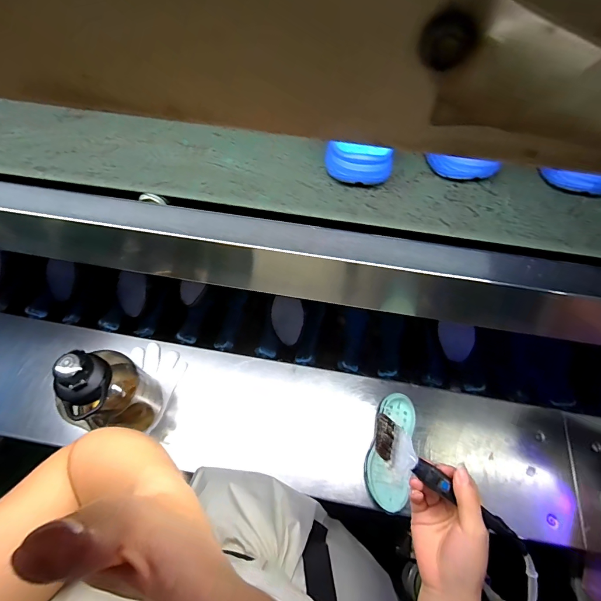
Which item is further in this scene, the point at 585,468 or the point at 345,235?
the point at 585,468

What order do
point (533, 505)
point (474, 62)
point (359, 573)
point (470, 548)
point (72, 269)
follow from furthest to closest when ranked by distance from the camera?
point (72, 269)
point (533, 505)
point (359, 573)
point (470, 548)
point (474, 62)

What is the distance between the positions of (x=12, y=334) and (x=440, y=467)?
34.06 inches

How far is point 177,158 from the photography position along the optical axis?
0.438 metres

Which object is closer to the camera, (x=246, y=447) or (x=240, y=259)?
(x=246, y=447)

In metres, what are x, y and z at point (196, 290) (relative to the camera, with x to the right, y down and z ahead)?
(-0.240, -0.024, 0.798)

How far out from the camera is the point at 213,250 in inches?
32.90

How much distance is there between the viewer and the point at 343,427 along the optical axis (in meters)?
0.669

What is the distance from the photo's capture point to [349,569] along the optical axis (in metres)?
0.462

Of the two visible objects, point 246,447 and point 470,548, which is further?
point 246,447

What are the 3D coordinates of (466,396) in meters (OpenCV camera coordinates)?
(0.343, 0.199, 0.717)

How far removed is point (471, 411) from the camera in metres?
0.706

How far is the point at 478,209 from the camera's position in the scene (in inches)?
15.86

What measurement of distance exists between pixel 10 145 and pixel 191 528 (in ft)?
1.737

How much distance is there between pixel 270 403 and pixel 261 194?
0.441 meters

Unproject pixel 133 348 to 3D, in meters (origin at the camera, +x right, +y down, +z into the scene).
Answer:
(-0.351, 0.101, 0.730)

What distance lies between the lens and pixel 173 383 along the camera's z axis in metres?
0.710

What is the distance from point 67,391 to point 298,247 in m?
0.405

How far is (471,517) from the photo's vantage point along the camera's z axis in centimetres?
31.2

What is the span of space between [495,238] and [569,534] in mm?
598

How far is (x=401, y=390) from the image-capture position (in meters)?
0.704

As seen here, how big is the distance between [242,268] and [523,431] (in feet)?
2.342

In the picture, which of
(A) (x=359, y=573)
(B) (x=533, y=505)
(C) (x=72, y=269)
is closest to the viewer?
(A) (x=359, y=573)
